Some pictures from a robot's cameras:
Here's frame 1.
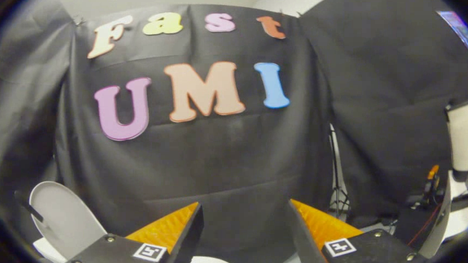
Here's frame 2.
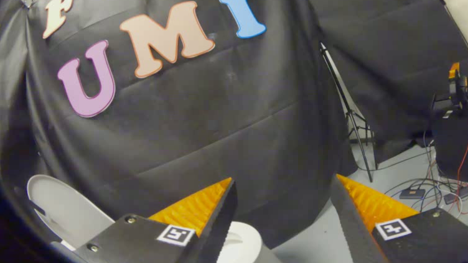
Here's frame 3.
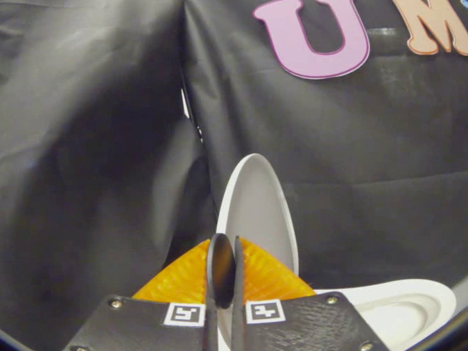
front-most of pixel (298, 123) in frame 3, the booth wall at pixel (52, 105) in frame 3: booth wall at pixel (52, 105) in frame 3
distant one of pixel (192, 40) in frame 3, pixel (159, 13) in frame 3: pixel (192, 40) in frame 3
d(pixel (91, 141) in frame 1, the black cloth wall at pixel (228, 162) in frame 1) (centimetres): 69.9
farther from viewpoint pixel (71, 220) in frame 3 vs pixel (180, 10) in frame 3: pixel (180, 10) in frame 3
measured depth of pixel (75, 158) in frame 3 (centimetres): 29.8
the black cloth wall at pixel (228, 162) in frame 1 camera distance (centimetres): 80.8
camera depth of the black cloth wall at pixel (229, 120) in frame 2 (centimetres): 84.2
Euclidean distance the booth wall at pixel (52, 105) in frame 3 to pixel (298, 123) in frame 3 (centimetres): 58.3
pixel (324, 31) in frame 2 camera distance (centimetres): 89.6
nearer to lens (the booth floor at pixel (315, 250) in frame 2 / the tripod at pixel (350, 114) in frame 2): booth floor
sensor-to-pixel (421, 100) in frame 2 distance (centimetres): 64.2
